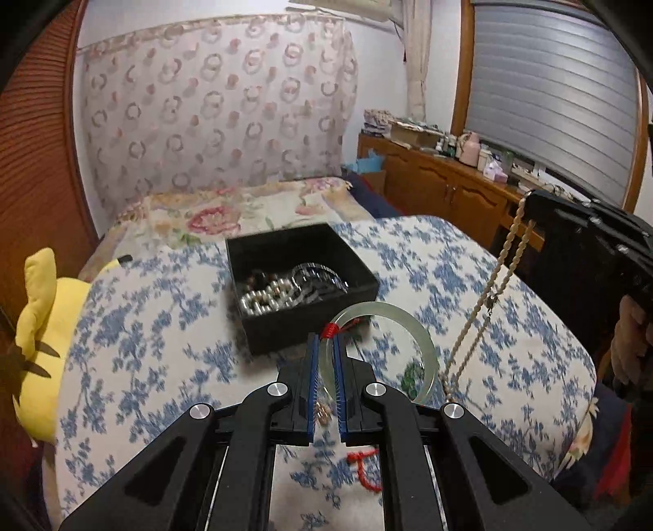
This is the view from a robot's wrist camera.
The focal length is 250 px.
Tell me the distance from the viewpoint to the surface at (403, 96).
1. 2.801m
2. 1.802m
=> 2.
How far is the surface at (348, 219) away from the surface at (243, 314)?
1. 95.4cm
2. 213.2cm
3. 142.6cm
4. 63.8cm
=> 1.
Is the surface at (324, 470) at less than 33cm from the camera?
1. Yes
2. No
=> 1.
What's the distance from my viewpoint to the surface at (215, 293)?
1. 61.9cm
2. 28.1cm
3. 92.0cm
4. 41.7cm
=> 2.
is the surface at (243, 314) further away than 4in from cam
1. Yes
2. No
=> 1.
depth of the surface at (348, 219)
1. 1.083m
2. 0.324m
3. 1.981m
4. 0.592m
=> 1.
